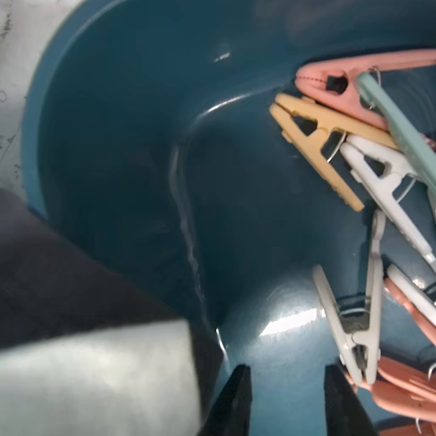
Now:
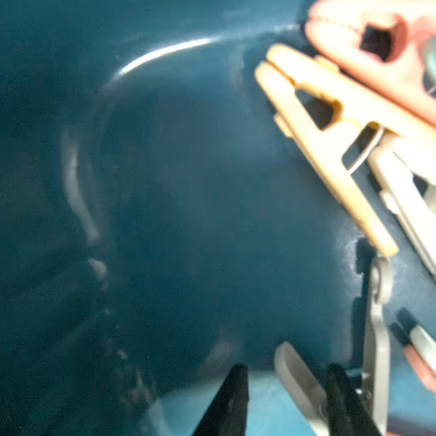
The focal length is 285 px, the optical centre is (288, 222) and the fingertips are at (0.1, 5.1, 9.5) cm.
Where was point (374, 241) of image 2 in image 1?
[347, 200]
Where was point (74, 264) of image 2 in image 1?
[174, 230]
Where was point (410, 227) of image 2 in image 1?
[370, 191]
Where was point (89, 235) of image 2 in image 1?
[181, 215]
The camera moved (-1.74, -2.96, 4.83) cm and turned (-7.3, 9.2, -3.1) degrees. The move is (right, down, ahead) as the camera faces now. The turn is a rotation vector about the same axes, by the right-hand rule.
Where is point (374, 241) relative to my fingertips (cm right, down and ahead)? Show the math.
Match in image 1: (347, 200)
Lens distortion: small
Corrected for the turn = (347, 200) rotated by (7.3, -9.2, 3.1) degrees = (303, 166)
Parallax in y = 166 − 241 = -75 px
Pixels from centre = 166 − 222 = -56 px
Depth = (focal length × move down − pixels from centre × move ahead) / parallax = (285 × (-2.96) − (-56) × 4.83) / (-75) = (-843.6 − (-270.48)) / (-75) = -573.12 / (-75) = 7.6 cm
Right of the camera = (x − centre x) × depth / focal length = (374 − 288) × 7.6 / 285 = 2.3 cm
Down from the camera = (y − centre y) × depth / focal length = (241 − 222) × 7.6 / 285 = 0.5 cm
From the fingertips = (right, down, depth) − fingertips = (2.3, 0.5, 7.6) − (0.1, 5.1, 9.5) = (2.2, -4.6, -1.9) cm
Between the fingers? no
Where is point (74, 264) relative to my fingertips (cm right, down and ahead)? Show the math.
Match in image 1: (174, 230)
Lens distortion: small
Corrected for the turn = (174, 230) rotated by (7.3, -9.2, 3.1) degrees = (117, 185)
Parallax in y = 185 − 264 = -79 px
Pixels from centre = 185 − 222 = -37 px
Depth = (focal length × move down − pixels from centre × move ahead) / parallax = (285 × (-2.96) − (-37) × 4.83) / (-79) = (-843.6 − (-178.71)) / (-79) = -664.89 / (-79) = 8.4 cm
Right of the camera = (x − centre x) × depth / focal length = (74 − 288) × 8.4 / 285 = -6.3 cm
Down from the camera = (y − centre y) × depth / focal length = (264 − 222) × 8.4 / 285 = 1.2 cm
From the fingertips = (right, down, depth) − fingertips = (-6.3, 1.2, 8.4) − (0.1, 5.1, 9.5) = (-6.4, -3.9, -1.1) cm
Between the fingers? no
